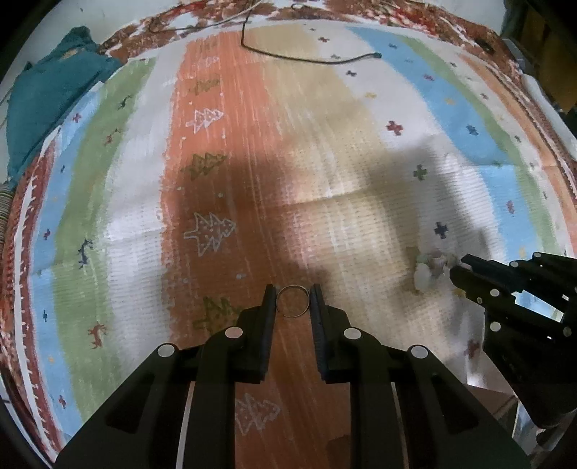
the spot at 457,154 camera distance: 18.5 cm
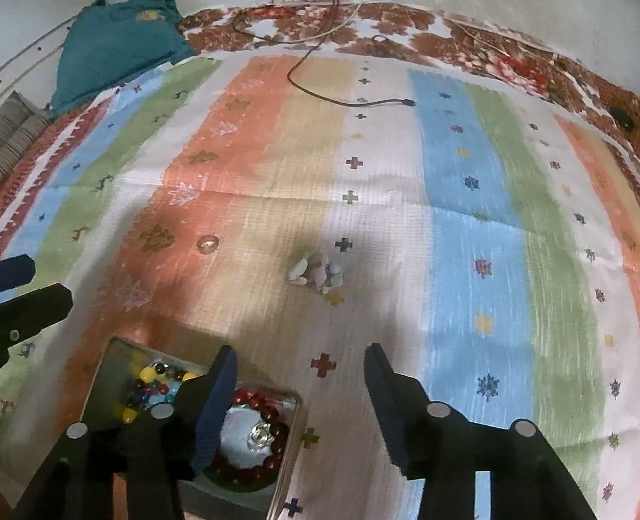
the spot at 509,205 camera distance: 31.1 cm
